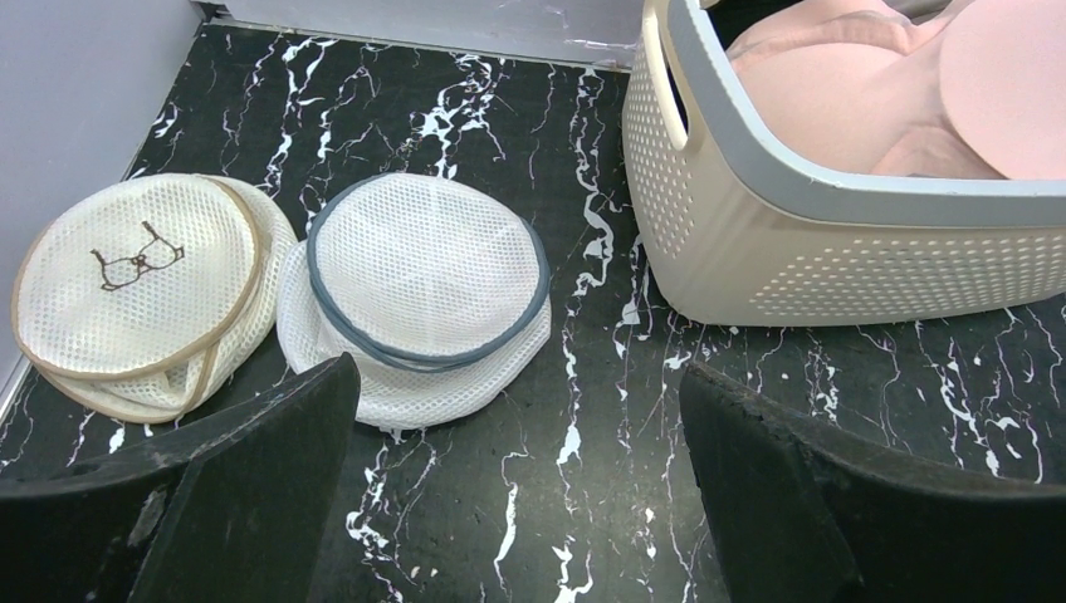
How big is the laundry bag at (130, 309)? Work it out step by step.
Physical size ≈ 18.8 cm
Endpoints: (58, 389), (246, 183)
Apparent size = sqrt((246 - 58)^2 + (389 - 183)^2) = 279 px
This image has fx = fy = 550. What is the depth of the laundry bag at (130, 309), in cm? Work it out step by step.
Distance from the camera = focal length * physical size / apparent size = 550 * 18.8 / 279 = 37.1 cm
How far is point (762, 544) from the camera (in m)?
0.10
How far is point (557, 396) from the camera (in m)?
0.39
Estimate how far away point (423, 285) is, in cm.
37.7
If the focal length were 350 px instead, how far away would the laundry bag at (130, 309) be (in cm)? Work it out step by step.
Distance from the camera = focal length * physical size / apparent size = 350 * 18.8 / 279 = 23.6 cm
